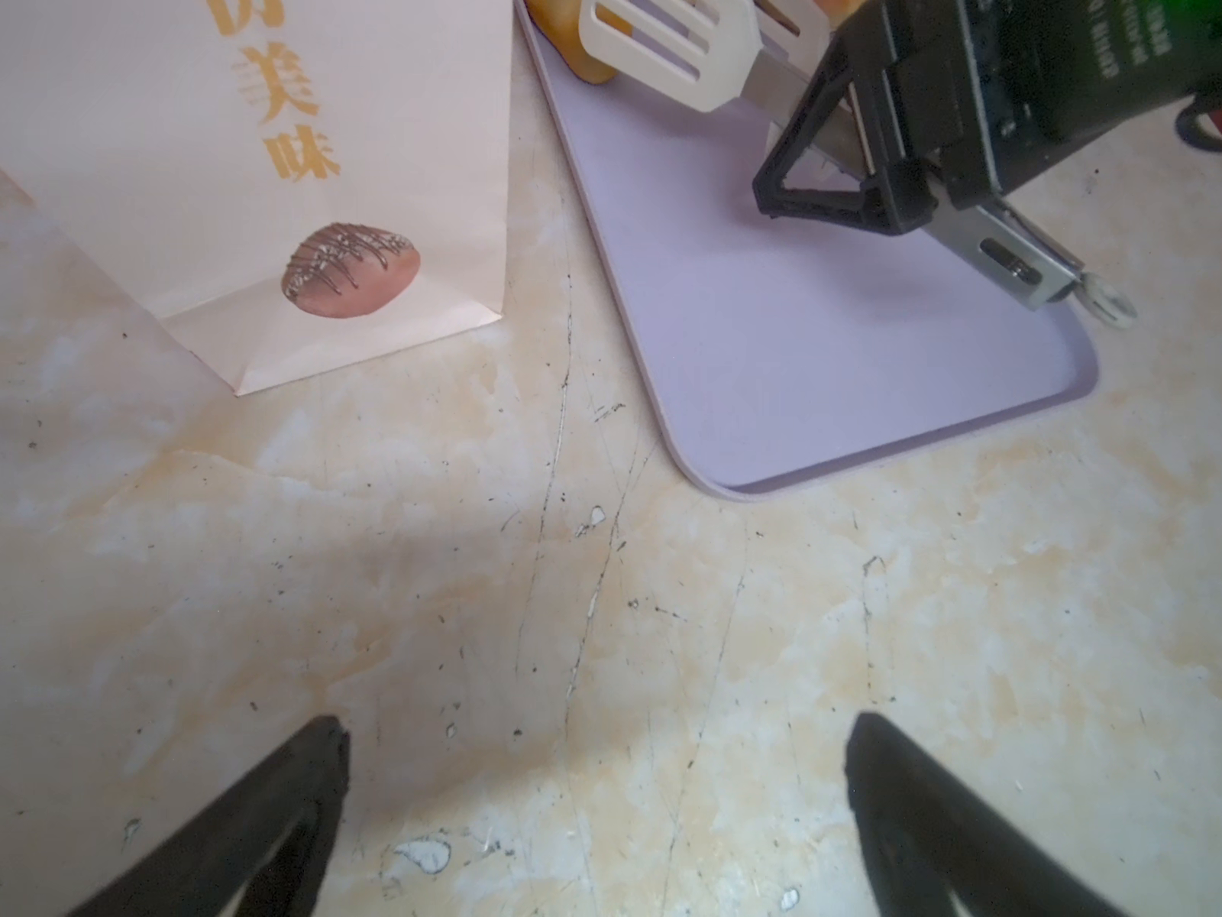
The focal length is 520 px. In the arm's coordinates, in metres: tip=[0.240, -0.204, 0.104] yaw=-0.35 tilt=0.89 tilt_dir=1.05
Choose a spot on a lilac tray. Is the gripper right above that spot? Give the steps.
Lilac tray: pixel (832, 348)
Where the gripper would land: (535, 721)
Offset right in the image ≈ 0.143 m
Offset up in the image ≈ 0.157 m
Image right, in the arm's axes = (cos(yaw), sin(yaw)) = (cos(-0.35), sin(-0.35)) = (0.939, -0.343)
Image up, in the arm's axes = (-sin(yaw), cos(yaw)) = (0.343, 0.939)
Move = offset right × image right + offset up × image up = 0.143 × (0.939, -0.343) + 0.157 × (0.343, 0.939) = (0.188, 0.098) m
Target = tip + move = (0.240, -0.204) + (0.188, 0.098) = (0.428, -0.106) m
Distance to move = √(0.188² + 0.098²) = 0.212 m
Lined up (within 0.02 m)? 0.212 ≥ 0.02, so no
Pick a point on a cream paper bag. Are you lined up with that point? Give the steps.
Cream paper bag: pixel (200, 128)
Where the gripper would land: (535, 721)
Offset right in the image ≈ -0.091 m
Offset up in the image ≈ 0.117 m
Image right, in the arm's axes = (cos(yaw), sin(yaw)) = (cos(-0.35), sin(-0.35)) = (0.939, -0.343)
Image up, in the arm's axes = (-sin(yaw), cos(yaw)) = (0.343, 0.939)
Move = offset right × image right + offset up × image up = -0.091 × (0.939, -0.343) + 0.117 × (0.343, 0.939) = (-0.045, 0.141) m
Target = tip + move = (0.240, -0.204) + (-0.045, 0.141) = (0.195, -0.063) m
Distance to move = √((-0.045)² + 0.141²) = 0.148 m
Lined up (within 0.02 m)? 0.148 ≥ 0.02, so no
